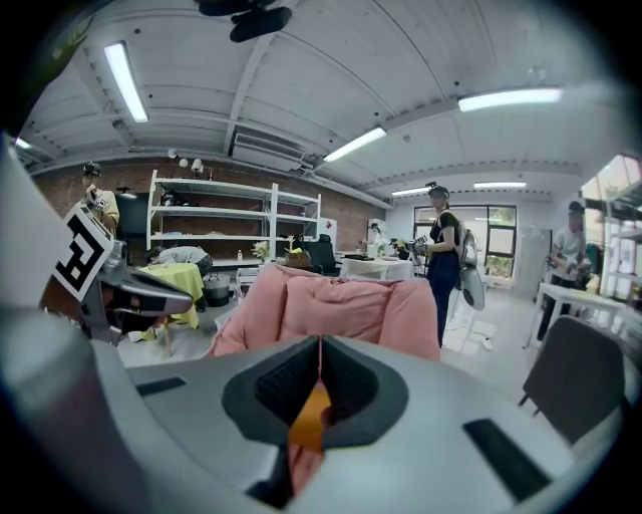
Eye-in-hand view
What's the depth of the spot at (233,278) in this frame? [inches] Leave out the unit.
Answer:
104.3
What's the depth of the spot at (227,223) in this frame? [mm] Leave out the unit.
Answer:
2552
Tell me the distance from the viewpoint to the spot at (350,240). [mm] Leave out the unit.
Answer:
4560
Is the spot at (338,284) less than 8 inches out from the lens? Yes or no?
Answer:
No
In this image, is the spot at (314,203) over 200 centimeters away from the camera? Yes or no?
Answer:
Yes
